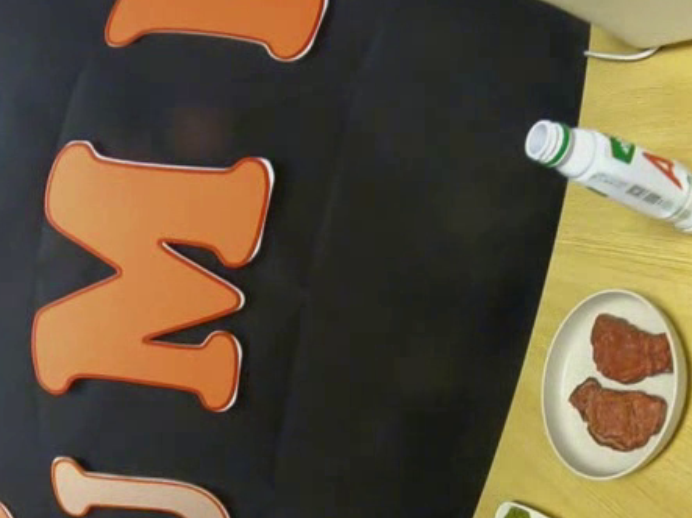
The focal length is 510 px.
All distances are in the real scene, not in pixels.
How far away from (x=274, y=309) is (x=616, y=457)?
1.521 ft

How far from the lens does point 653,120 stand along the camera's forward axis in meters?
0.46

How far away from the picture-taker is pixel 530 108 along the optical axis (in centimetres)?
66.4

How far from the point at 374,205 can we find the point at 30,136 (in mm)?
495

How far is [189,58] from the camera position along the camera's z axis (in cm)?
60.6

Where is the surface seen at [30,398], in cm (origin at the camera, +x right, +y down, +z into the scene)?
(-49.8, 20.8, 63.9)

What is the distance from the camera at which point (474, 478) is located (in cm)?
73.4

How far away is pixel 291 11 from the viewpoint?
0.62 m

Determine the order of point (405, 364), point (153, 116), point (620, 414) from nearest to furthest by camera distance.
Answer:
point (620, 414), point (153, 116), point (405, 364)

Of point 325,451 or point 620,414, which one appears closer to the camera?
point 620,414

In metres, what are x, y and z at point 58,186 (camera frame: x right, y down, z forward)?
(-0.380, -0.135, 0.590)

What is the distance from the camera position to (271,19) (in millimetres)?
615

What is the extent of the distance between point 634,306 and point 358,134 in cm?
40.9

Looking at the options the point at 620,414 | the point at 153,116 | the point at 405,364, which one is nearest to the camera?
the point at 620,414

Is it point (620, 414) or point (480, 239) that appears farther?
point (480, 239)

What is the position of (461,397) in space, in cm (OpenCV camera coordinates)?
(17.5, 23.2, 71.0)

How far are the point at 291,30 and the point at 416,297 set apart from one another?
1.508 feet

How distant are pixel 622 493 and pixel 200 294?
1.863 ft

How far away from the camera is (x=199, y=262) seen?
0.63 metres

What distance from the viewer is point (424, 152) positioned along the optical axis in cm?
65.4

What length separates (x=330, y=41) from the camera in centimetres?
62.7

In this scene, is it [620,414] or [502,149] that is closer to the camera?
[620,414]

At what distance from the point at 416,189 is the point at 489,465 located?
515 millimetres
